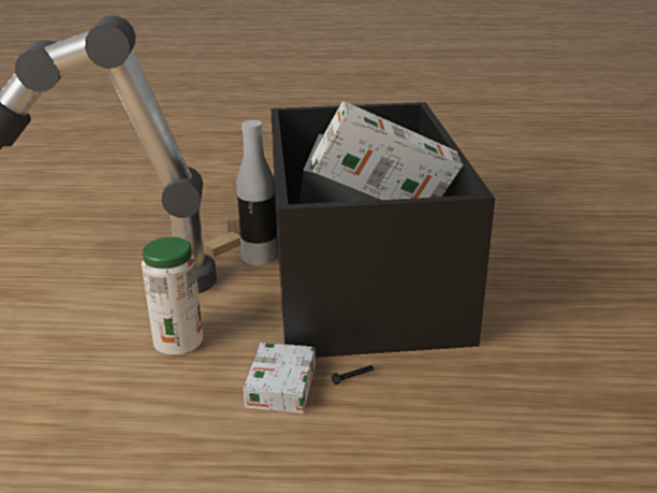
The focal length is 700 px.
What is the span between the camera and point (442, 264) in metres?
0.884

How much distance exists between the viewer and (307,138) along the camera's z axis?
1.174 meters

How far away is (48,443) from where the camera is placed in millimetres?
805

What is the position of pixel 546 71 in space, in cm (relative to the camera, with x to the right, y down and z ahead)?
(66.6, -53.3, 213.4)

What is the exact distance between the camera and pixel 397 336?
93.1cm

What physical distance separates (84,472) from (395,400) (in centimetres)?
36.2

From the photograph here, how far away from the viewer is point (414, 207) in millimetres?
841

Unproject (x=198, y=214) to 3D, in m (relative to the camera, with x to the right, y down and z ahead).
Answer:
(-0.191, -0.047, 1.031)

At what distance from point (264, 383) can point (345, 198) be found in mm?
314

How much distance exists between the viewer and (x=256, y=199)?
3.562ft

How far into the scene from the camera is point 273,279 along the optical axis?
110.5 cm

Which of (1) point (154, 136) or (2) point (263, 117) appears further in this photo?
(2) point (263, 117)

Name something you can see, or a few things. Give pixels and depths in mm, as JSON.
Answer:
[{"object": "bolt", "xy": [350, 374], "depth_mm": 892}, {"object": "box", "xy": [280, 378], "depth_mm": 853}, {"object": "block", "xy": [222, 244], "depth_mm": 1175}]

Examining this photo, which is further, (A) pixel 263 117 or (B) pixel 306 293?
(A) pixel 263 117

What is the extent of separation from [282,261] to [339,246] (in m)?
0.072

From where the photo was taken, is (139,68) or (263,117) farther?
(263,117)

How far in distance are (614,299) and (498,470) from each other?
0.407 metres

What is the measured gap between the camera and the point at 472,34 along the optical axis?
2.579m
